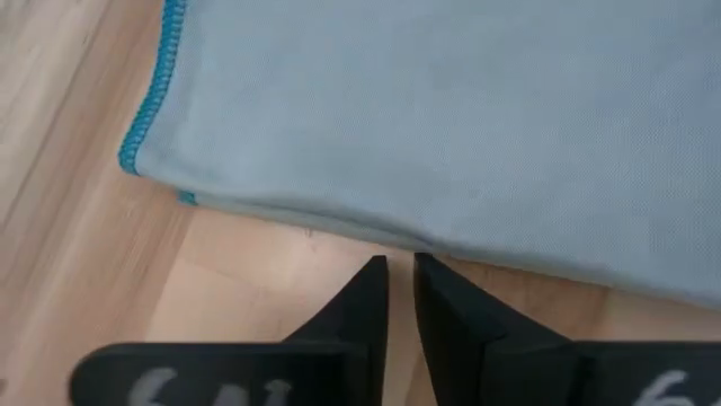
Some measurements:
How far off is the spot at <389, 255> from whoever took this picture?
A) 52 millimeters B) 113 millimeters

B

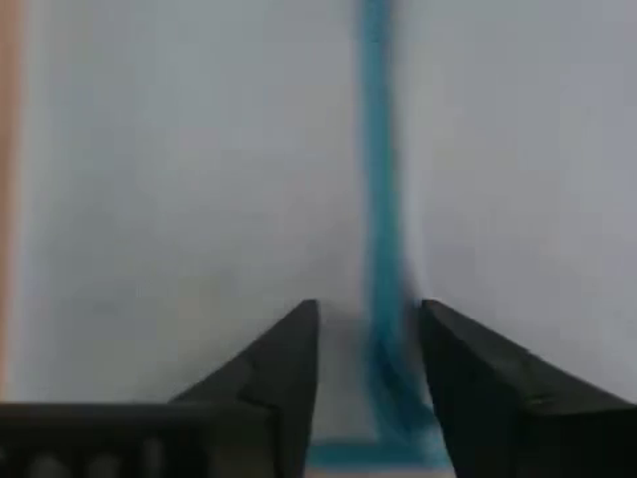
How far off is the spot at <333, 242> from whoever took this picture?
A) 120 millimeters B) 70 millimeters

A

